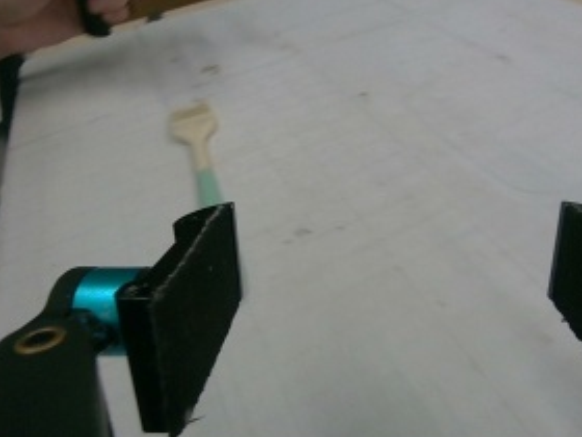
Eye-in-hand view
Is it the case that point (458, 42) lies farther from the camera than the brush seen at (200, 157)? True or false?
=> true
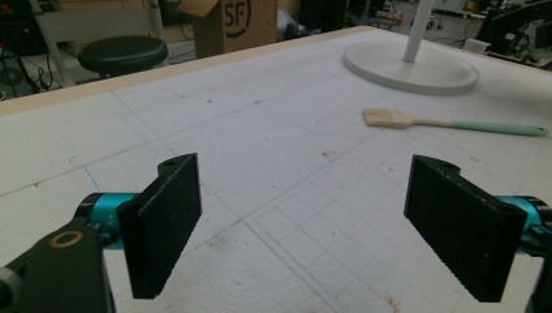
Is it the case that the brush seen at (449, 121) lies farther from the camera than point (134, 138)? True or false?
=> true
